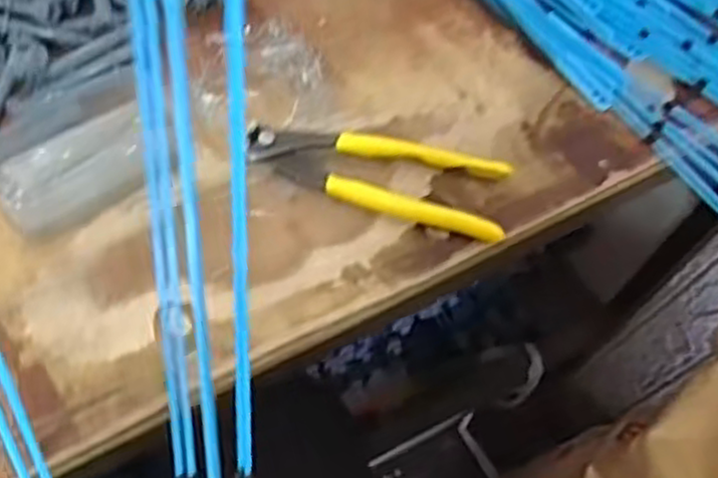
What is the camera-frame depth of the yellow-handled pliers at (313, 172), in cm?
46.4
